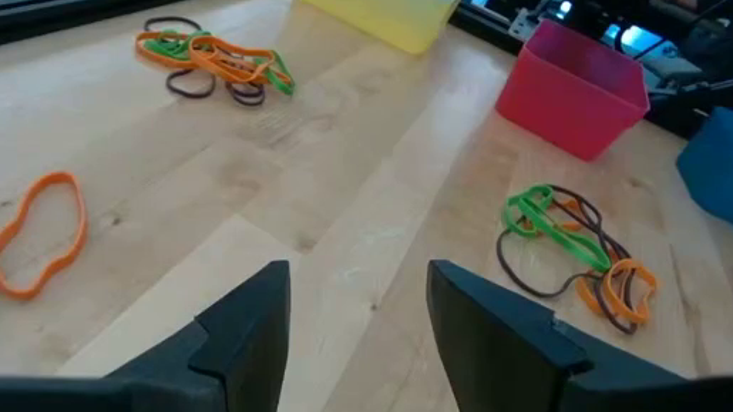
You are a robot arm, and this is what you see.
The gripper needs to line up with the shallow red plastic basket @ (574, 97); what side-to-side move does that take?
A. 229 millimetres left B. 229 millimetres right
B
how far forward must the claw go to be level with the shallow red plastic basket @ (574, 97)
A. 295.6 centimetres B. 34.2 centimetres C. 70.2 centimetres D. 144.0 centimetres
B
